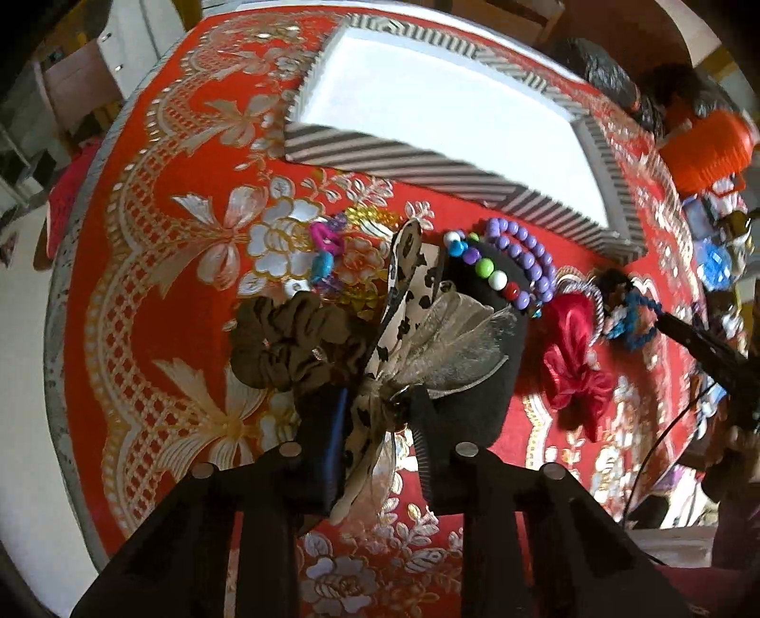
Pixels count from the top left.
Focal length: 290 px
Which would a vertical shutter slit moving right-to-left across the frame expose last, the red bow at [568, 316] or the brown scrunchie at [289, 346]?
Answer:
the brown scrunchie
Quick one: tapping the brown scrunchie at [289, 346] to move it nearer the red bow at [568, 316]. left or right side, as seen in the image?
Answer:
left
